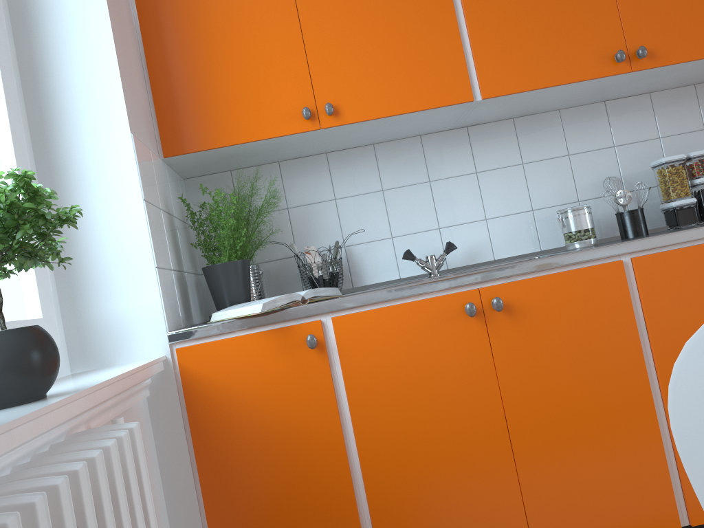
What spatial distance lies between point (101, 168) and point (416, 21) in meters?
1.12

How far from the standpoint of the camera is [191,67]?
6.53 ft

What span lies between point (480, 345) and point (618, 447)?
466 millimetres

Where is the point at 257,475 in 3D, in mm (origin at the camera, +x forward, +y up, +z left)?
(1618, -579, 202)

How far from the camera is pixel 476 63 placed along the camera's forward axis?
6.65 ft

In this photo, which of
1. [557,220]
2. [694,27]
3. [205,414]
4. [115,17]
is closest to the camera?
[205,414]

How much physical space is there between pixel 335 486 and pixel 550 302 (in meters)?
0.77

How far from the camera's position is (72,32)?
1.67m

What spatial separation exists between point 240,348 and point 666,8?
5.92 feet

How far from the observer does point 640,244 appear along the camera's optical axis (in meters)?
1.69

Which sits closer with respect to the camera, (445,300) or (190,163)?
(445,300)

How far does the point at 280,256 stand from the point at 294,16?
85 centimetres

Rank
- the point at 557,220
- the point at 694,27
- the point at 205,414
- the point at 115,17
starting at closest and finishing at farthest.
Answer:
the point at 205,414, the point at 115,17, the point at 694,27, the point at 557,220

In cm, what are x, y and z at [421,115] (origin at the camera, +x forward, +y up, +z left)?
(208, 48, -30)

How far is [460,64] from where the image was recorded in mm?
2024

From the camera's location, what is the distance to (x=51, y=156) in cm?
165

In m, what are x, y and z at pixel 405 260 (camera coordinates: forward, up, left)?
(2.34, -0.01, -0.27)

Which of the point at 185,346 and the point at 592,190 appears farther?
the point at 592,190

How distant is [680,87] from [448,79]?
108cm

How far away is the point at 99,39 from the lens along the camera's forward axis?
5.48ft

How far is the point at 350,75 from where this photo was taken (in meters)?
2.01

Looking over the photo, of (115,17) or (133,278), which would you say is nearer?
(133,278)

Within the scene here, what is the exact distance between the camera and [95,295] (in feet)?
5.35
